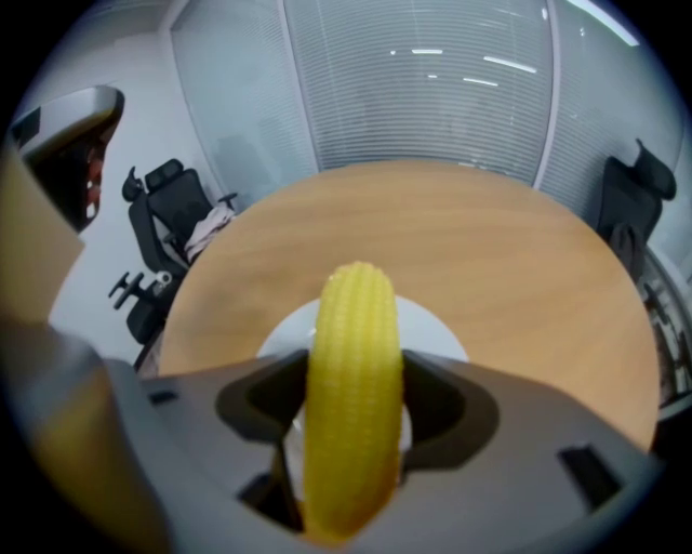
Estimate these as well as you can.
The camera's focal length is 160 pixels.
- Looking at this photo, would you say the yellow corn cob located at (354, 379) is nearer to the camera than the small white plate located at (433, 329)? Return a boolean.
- True
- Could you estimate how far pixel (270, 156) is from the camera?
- Around 82.9 cm
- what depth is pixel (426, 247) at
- Around 18.5 cm
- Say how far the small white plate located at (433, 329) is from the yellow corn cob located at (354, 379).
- Around 6.7 cm
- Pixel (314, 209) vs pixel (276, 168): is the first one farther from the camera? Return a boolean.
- False
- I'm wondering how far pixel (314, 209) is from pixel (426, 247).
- Around 23.4 cm
